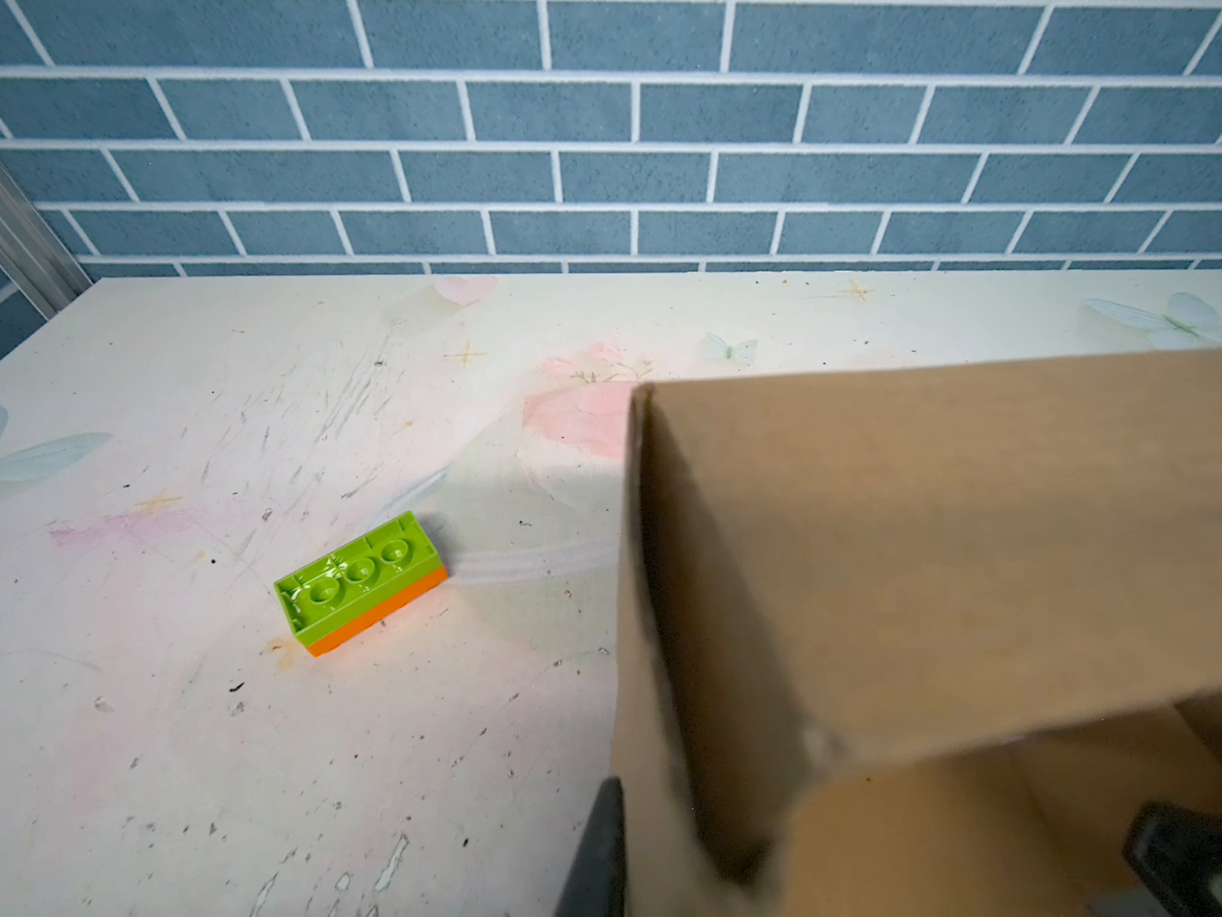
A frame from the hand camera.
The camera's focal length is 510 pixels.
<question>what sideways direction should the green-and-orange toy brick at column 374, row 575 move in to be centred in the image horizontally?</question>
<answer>right</answer>
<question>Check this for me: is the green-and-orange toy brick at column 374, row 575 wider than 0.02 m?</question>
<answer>yes</answer>
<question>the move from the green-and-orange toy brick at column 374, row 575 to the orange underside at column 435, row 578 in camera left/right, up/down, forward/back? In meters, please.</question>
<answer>right by 0.023 m / down by 0.003 m / forward by 0.014 m</answer>
